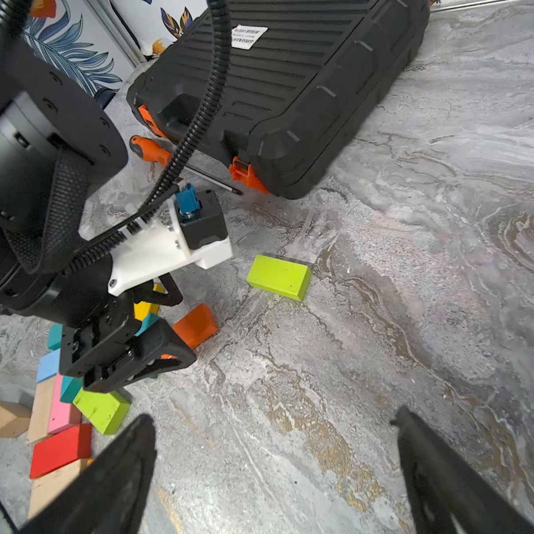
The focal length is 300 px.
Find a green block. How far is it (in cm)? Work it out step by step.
Pixel: (281, 277)
Edge pixels: (274, 292), (284, 260)
Size in the image = √((284 − 274)² + (292 − 260)²) = 34 px
Physical size ≈ 3.2 cm
Distance from the camera = focal length × physical size / size in the image = 300 × 3.2 / 34 = 28.2 cm
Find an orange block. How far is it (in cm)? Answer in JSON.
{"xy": [195, 329], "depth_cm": 30.2}
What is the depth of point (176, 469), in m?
0.259
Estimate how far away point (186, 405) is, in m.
0.283
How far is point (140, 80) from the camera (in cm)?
47.4
